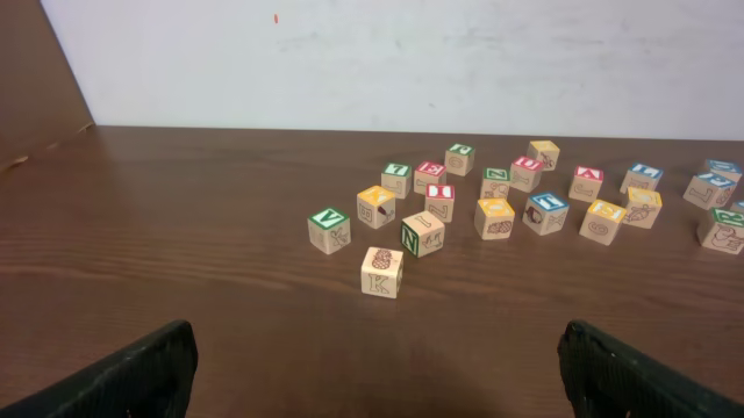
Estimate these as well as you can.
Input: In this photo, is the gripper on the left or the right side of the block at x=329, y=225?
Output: right
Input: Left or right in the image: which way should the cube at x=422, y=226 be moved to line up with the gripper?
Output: left
